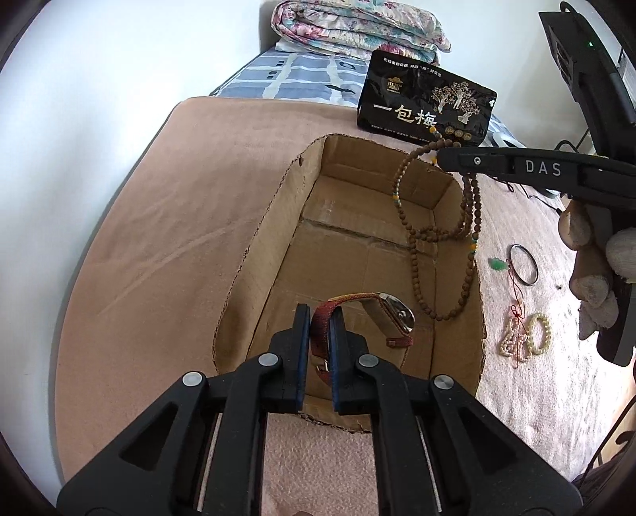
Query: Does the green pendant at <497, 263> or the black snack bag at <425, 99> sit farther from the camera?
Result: the black snack bag
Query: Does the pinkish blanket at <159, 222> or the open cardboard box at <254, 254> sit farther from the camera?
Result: the pinkish blanket
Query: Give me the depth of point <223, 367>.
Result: around 126 mm
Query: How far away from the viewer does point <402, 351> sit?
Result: around 190 mm
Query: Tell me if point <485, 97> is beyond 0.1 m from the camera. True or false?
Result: true
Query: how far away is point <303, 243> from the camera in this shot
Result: around 239 mm
